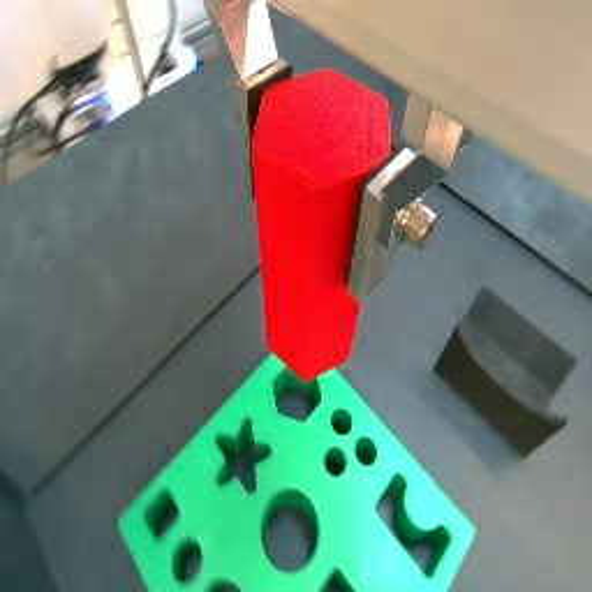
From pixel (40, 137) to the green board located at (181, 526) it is sixty centimetres.
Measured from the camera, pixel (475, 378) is forty centimetres away.
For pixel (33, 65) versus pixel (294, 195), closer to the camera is pixel (294, 195).
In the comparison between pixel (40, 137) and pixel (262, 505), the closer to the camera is pixel (262, 505).
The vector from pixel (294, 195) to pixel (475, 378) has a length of thirty-seven centimetres.
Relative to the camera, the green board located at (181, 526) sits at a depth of thirty-two centimetres.
